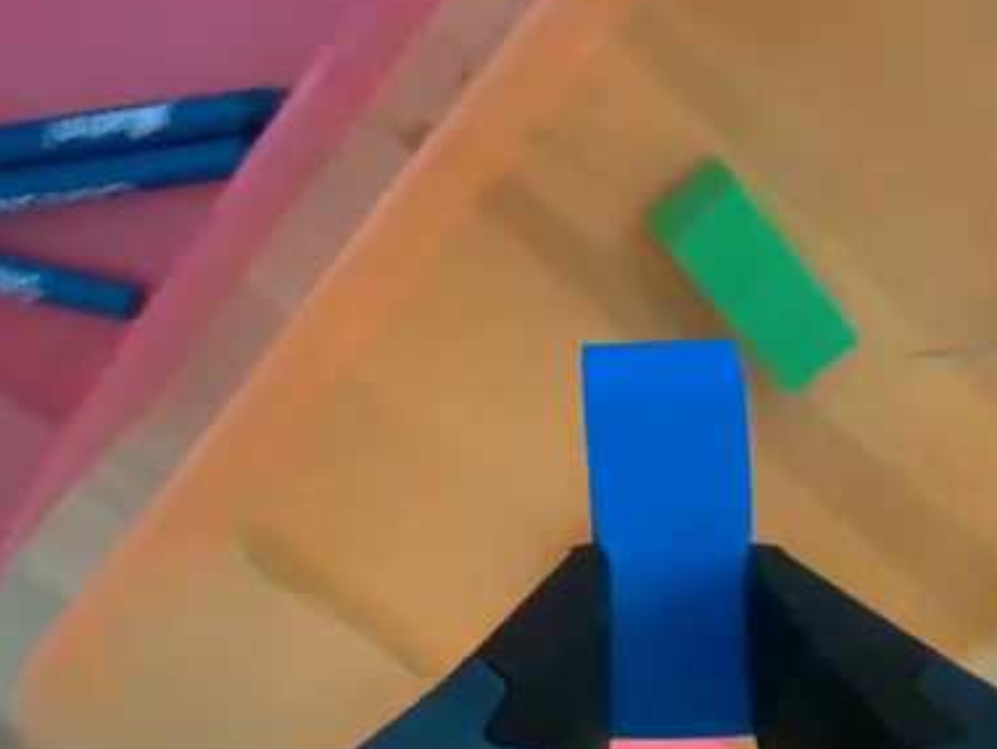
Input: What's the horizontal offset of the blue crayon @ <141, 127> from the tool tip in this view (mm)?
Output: Left: 100 millimeters
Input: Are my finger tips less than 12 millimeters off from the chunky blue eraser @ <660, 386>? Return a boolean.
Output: False
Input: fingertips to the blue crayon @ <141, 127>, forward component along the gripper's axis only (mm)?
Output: About 78 millimeters
